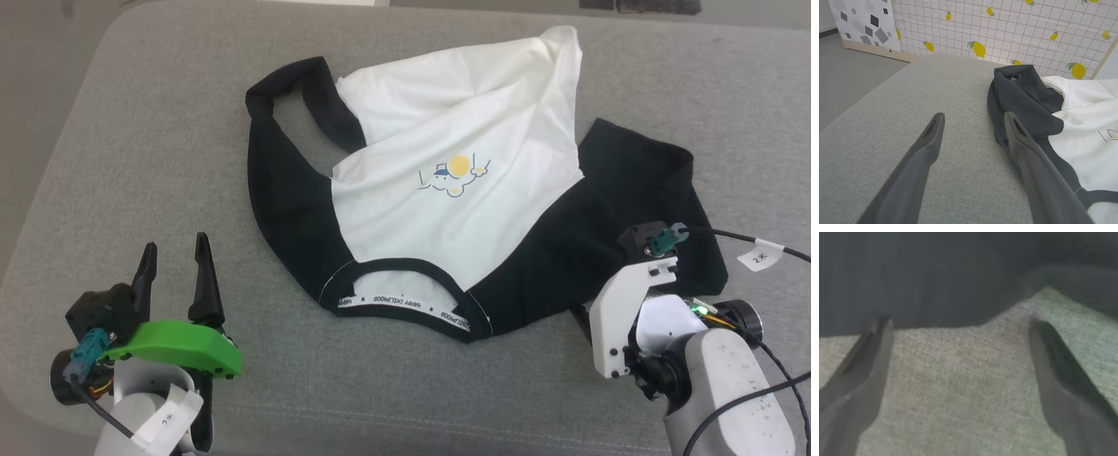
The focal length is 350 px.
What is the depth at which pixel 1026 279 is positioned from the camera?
10.1cm

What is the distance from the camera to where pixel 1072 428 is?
0.079 meters

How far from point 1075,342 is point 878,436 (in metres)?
0.071

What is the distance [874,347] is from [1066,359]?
0.051 m

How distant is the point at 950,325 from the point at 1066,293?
36 mm

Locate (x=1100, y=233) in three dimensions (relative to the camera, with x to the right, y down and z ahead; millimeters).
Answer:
(36, -30, 93)

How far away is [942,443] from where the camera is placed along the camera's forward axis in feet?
0.386

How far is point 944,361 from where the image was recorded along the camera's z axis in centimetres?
11.1

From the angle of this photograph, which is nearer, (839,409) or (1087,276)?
(839,409)

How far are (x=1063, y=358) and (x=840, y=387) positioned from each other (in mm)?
55

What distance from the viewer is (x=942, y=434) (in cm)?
11.7

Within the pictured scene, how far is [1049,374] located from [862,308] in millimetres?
58

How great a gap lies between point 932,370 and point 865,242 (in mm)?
45

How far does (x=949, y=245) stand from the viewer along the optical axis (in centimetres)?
10.0

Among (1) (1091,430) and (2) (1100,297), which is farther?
(2) (1100,297)

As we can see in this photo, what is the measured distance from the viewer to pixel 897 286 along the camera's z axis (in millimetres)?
103

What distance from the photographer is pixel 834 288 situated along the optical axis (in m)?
0.105

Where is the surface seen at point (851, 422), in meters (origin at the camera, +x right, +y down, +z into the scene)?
(-0.026, 0.017, 0.079)

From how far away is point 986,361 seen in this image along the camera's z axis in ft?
0.360

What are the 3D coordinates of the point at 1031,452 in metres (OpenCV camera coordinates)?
(0.020, 0.034, 0.116)

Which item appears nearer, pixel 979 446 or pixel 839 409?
pixel 839 409
